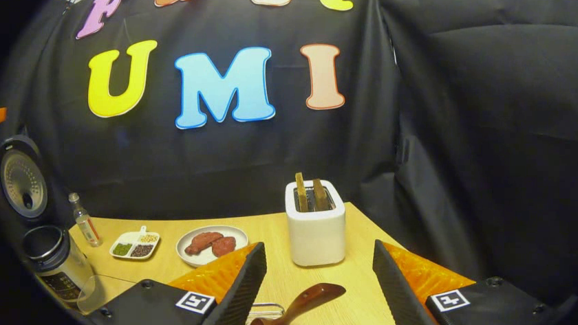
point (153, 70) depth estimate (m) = 0.645
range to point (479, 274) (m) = 0.428
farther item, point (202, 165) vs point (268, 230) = point (202, 165)
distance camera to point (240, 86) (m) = 0.737
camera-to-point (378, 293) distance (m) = 0.324
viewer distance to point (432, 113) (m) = 0.653
